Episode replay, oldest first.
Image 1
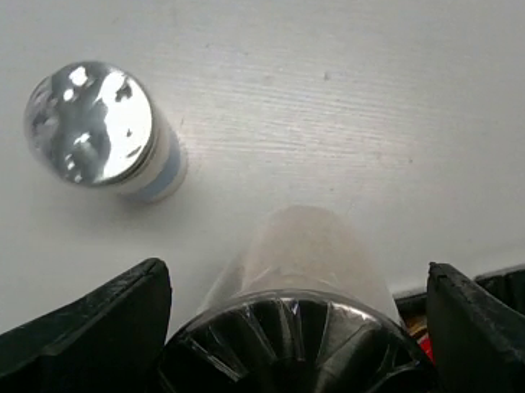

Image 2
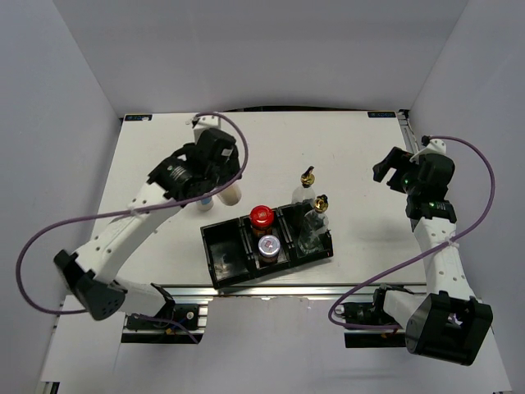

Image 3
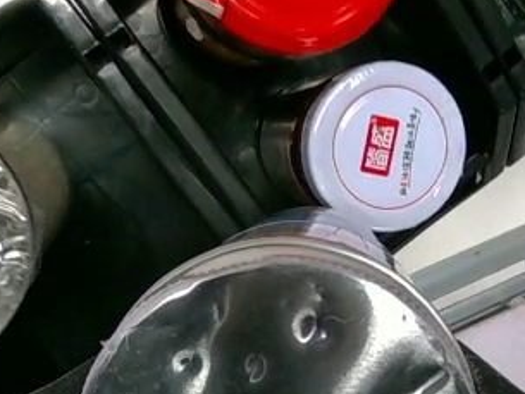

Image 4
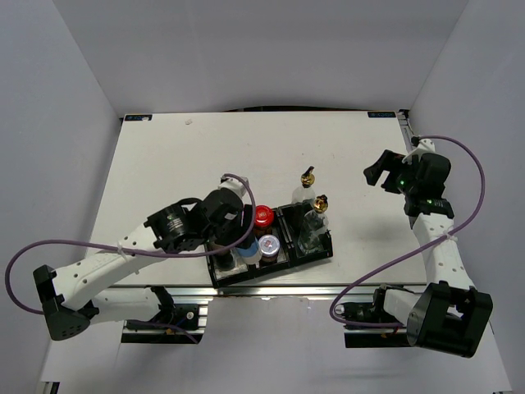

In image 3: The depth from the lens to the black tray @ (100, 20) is 24 centimeters.
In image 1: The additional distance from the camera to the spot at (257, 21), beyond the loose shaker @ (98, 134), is 16 centimeters.
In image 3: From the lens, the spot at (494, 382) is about 11 centimeters away.
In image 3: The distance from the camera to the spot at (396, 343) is 9 centimeters.
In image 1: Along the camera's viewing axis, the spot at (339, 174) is 42 centimeters out.
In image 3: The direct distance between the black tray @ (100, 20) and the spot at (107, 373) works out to 17 centimeters.
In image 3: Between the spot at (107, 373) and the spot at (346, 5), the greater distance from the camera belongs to the spot at (346, 5).
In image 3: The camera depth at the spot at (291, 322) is 9 centimeters.
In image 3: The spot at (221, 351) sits 9 centimeters from the camera.
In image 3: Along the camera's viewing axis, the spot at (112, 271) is 32 centimeters out.
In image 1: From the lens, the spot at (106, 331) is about 11 centimeters away.
